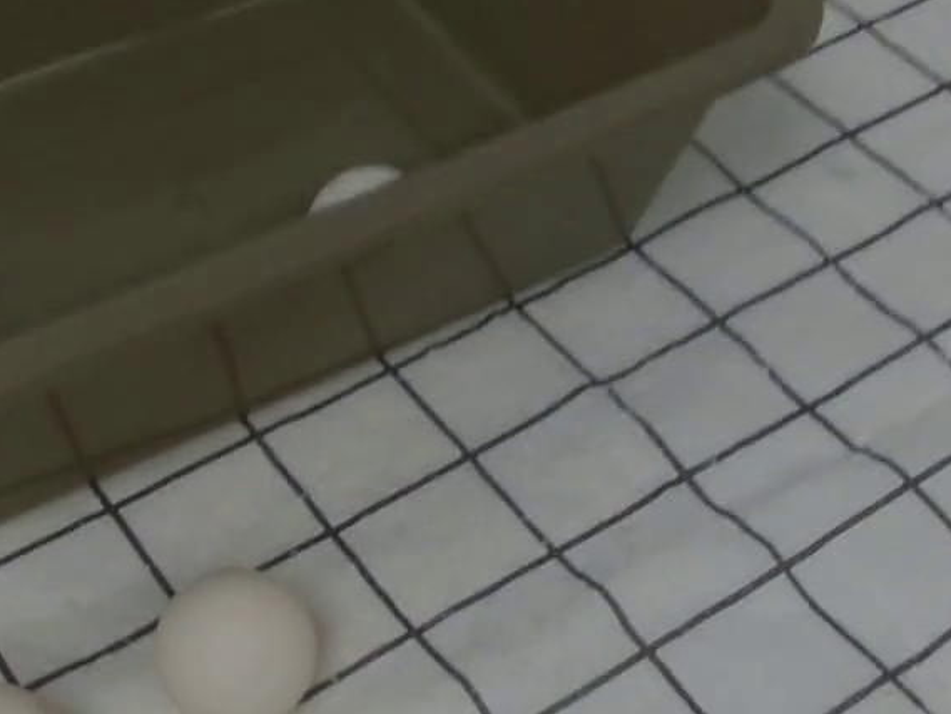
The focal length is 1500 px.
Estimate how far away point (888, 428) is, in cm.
44.7
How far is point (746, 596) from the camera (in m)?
0.411
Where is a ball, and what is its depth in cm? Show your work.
Location: (236, 627)
Opposite edges: (164, 615), (310, 688)
Apparent size = sqrt((310 - 164)^2 + (688 - 615)^2) = 163 px
Actual size: about 4.0 cm
Depth = focal length * actual size / apparent size = 1500 * 4.0 / 163 = 36.8 cm
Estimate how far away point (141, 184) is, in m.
0.495
